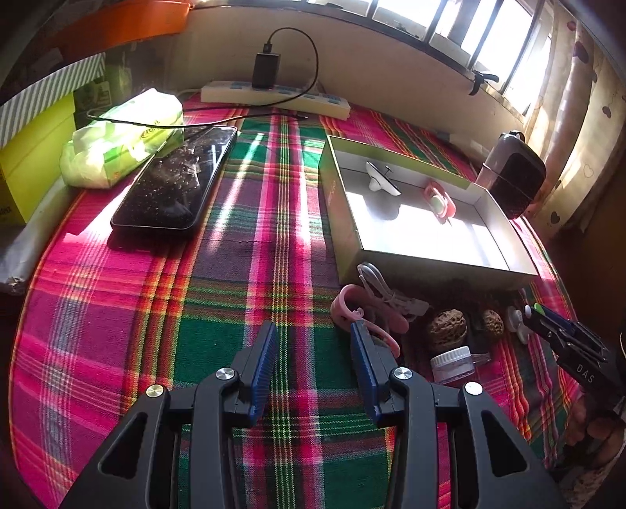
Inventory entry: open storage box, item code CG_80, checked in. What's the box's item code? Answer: The box's item code is CG_80.
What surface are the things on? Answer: A colorful plaid cloth
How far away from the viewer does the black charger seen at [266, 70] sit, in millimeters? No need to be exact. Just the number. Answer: 294
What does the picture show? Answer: A black two-jawed gripper reaches over a table with a plaid cloth, on which are a black phone, an open box holding a couple of small items, a power strip and various small objects.
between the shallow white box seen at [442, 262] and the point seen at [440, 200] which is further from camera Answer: point seen at [440, 200]
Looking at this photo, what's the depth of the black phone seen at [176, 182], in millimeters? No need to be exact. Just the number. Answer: 163
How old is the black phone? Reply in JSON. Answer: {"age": null, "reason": "can't tell from the photo"}
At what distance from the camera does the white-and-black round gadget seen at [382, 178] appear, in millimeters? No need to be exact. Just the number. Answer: 213
